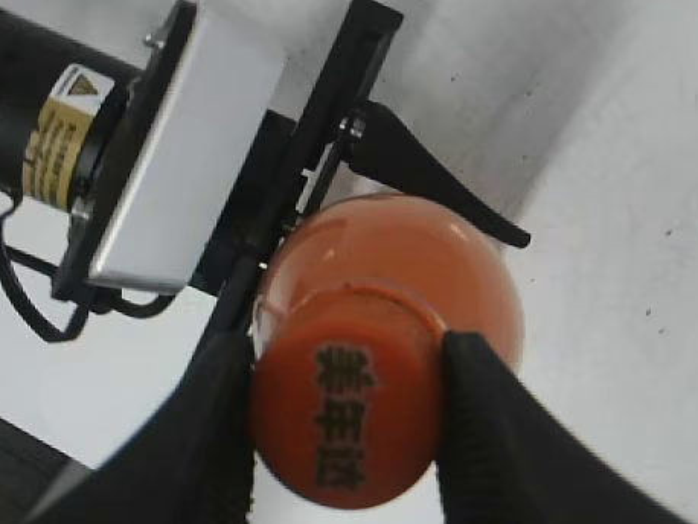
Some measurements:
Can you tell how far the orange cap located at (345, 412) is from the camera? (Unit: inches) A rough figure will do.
approx. 4 in
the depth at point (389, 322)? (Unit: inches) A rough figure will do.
approx. 4 in
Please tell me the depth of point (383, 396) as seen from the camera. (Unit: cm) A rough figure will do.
approx. 11 cm
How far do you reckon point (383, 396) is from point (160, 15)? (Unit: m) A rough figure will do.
approx. 0.29 m
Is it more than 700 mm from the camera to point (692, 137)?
no
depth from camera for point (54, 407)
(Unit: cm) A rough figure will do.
approx. 38 cm
